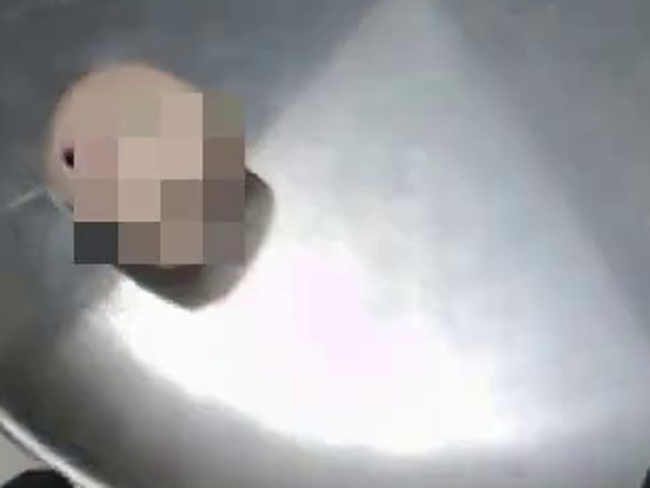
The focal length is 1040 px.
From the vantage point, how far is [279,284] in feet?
0.69

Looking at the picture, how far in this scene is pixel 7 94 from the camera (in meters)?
0.23

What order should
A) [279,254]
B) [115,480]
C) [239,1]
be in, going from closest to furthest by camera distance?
[115,480], [279,254], [239,1]

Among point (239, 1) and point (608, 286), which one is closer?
point (608, 286)

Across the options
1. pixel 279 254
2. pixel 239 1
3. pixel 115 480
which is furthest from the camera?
pixel 239 1

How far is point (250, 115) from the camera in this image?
0.23 metres

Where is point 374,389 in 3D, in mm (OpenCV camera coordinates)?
(10, 28, 201)

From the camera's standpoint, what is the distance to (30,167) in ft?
0.74

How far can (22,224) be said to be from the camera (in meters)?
0.22

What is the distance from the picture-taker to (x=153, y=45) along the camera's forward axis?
23.3cm

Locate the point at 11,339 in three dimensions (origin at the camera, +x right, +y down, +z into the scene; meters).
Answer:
(-0.063, 0.019, 0.208)

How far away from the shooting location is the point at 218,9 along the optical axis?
23.5 cm

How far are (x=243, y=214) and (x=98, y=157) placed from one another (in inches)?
1.38

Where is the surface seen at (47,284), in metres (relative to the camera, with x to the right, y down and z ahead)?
(-0.057, 0.008, 0.214)

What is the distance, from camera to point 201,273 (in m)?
0.21

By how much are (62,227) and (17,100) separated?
0.108 feet

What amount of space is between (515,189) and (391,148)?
27mm

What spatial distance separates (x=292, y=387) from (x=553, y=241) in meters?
0.06

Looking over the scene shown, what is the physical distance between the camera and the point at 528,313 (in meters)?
0.20

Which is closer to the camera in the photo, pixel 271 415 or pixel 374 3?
pixel 271 415

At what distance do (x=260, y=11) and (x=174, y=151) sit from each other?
0.05 m

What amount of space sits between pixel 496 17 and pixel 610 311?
69mm

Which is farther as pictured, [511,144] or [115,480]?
[511,144]
